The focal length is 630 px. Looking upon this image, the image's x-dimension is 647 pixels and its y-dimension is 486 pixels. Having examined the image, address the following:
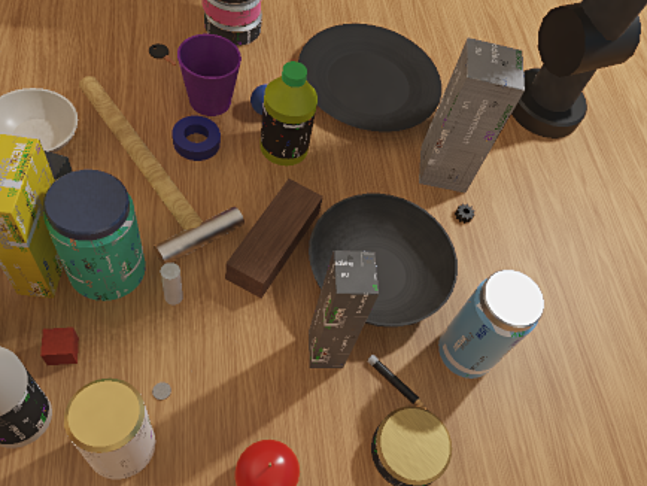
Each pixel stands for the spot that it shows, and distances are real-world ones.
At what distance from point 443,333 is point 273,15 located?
23.24 inches

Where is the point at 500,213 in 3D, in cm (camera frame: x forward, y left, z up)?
(89.3, -25.3, 4.1)

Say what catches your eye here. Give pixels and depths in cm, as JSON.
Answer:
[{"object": "jar", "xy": [96, 233], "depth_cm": 62.5}, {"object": "bottle", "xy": [288, 117], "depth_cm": 79.9}, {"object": "can", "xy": [412, 447], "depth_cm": 66.5}]

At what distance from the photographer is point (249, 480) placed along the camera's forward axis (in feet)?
1.999

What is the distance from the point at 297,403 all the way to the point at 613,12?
0.635 metres

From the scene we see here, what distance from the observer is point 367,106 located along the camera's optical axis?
37.67 inches

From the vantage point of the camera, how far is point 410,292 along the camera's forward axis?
0.799 meters

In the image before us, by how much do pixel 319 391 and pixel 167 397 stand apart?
0.546ft

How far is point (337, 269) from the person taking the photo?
0.583m

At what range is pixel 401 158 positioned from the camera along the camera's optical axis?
91.9 cm

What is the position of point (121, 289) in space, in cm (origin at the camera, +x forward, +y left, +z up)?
(72.7, 22.6, -5.3)

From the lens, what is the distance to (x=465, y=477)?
0.691 meters

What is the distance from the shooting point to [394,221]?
0.834 meters

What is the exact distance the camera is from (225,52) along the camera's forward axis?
2.902 ft
